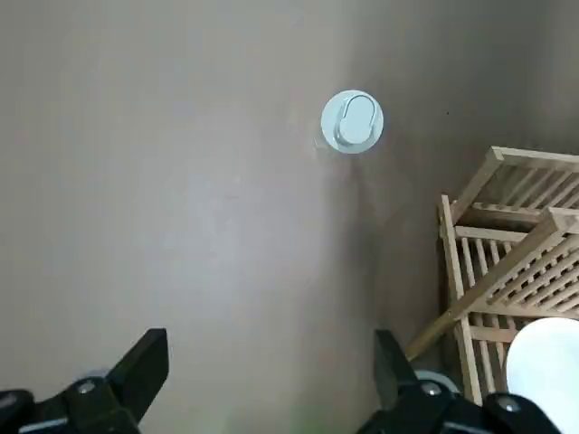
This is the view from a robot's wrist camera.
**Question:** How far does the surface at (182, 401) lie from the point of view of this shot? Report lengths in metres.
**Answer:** Its depth is about 0.654 m.

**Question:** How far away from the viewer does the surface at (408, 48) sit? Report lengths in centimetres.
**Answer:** The surface at (408, 48) sits about 53.0 cm away.

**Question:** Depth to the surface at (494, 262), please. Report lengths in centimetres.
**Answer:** The surface at (494, 262) sits about 53.1 cm away.

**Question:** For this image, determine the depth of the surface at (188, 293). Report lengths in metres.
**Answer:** It's roughly 0.616 m from the lens.

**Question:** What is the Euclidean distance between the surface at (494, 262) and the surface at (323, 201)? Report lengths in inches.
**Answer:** Best guess: 11.0 in.

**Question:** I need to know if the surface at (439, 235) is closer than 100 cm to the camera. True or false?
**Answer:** true

